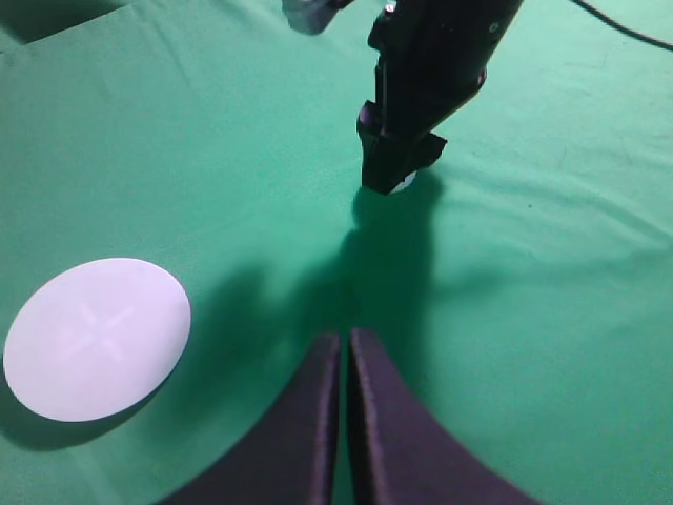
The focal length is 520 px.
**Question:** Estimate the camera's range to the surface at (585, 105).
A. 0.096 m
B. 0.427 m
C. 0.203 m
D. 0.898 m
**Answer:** B

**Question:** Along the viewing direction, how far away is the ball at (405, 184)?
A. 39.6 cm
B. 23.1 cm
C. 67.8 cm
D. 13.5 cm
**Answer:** A

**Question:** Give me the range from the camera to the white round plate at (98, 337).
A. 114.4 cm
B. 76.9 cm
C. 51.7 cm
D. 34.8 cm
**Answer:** D

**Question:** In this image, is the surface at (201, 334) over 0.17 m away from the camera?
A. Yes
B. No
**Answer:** A

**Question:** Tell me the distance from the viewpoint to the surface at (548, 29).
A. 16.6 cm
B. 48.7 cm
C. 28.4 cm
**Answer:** B

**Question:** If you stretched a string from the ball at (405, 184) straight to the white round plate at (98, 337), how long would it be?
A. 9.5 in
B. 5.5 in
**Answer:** A

